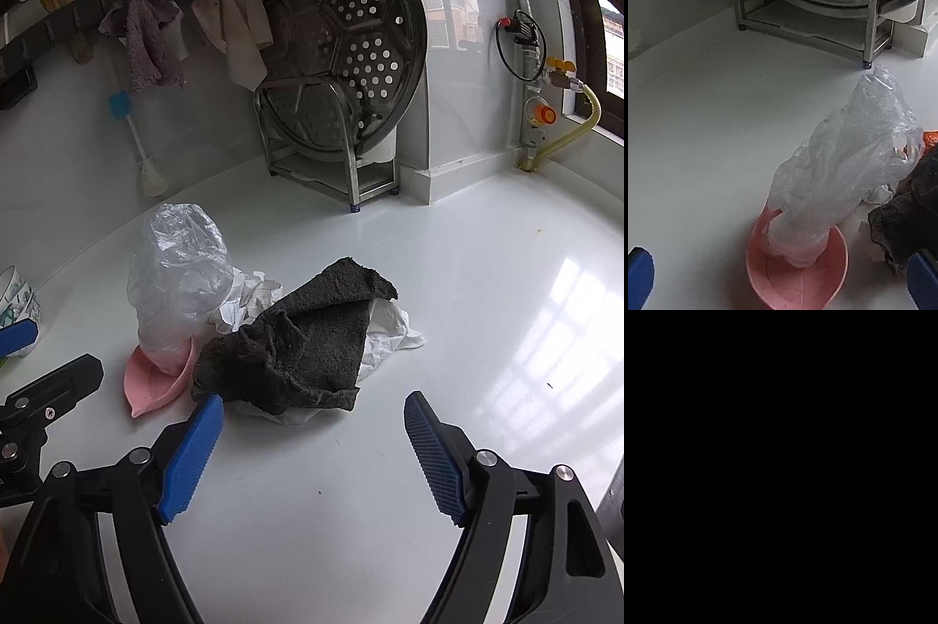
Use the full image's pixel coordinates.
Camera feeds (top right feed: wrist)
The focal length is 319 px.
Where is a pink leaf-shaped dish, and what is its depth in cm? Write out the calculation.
Location: (797, 282)
Edge pixels: (745, 257), (842, 285)
Size in the image = sqrt((842 - 745)^2 + (285 - 257)^2) = 101 px
Physical size ≈ 6.3 cm
Depth = focal length * physical size / size in the image = 319 * 6.3 / 101 = 19.9 cm
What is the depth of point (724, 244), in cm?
22.5
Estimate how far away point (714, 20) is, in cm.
42.3
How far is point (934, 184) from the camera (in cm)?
18.7
